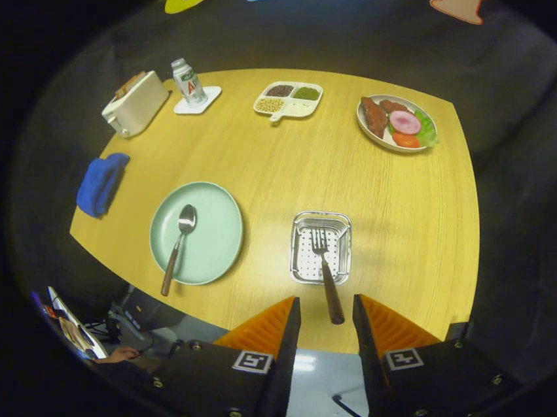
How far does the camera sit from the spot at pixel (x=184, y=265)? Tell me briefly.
The spot at pixel (x=184, y=265) lies at roughly 365 millimetres from the camera.

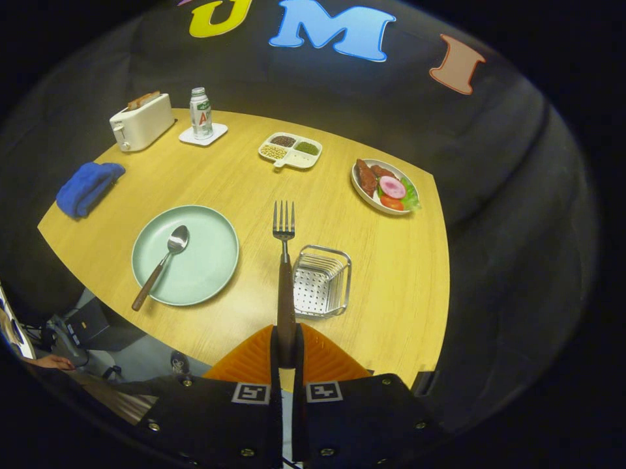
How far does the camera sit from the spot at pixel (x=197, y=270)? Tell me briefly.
The spot at pixel (x=197, y=270) lies at roughly 319 millimetres from the camera.

